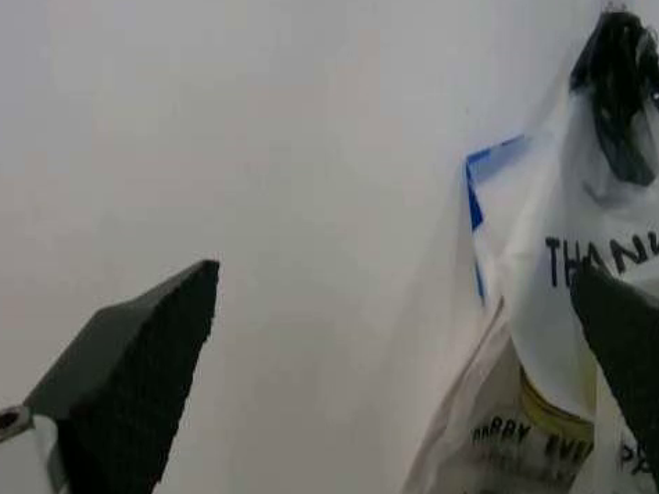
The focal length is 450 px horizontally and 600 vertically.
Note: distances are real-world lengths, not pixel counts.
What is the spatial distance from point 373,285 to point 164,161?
215mm

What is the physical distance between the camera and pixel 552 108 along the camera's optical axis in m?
0.42

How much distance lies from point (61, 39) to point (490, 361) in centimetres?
42.6

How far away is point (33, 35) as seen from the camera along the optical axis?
41.2 centimetres

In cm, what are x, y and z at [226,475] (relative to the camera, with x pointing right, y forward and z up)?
(-10.3, 45.5, -17.4)

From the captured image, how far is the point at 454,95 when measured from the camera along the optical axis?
43.4cm

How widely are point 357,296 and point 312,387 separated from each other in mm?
83

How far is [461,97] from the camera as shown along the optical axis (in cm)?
43.4

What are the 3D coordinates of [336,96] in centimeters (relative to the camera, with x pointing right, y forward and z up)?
(0.8, 42.9, 10.5)

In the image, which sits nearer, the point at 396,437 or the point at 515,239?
the point at 515,239

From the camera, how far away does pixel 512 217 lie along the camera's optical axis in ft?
1.20

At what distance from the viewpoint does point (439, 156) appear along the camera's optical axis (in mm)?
438

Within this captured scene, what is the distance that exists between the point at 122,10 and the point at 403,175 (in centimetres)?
27.5

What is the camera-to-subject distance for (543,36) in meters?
0.43

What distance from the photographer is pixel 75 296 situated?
0.43 meters

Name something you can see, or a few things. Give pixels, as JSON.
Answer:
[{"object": "bags", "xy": [566, 343]}]
